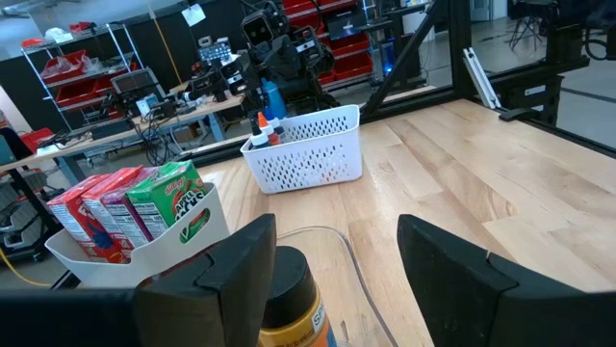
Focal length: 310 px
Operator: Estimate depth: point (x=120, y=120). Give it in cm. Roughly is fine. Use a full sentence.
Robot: From where the picture was taken, point (x=120, y=120) is about 213 cm away.
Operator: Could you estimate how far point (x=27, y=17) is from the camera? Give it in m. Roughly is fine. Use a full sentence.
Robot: The range from the camera to point (x=27, y=17) is 4.33 m.
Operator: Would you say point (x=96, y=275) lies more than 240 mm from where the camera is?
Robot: Yes.
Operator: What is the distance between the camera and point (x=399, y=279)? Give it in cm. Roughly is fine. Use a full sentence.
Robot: Looking through the camera, point (x=399, y=279) is about 30 cm away.
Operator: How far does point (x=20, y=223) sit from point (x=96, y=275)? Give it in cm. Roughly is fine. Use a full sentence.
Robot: In the real scene, point (x=96, y=275) and point (x=20, y=223) are separated by 300 cm, point to point.
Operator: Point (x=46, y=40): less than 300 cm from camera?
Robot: No.
